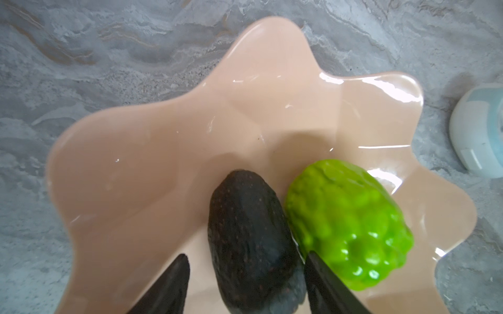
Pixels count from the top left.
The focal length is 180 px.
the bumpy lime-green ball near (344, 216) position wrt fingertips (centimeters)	right by 5.2, then up by 2.0, then forward by 0.9
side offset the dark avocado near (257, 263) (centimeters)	right by 0.5
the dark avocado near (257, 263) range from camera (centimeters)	8.3
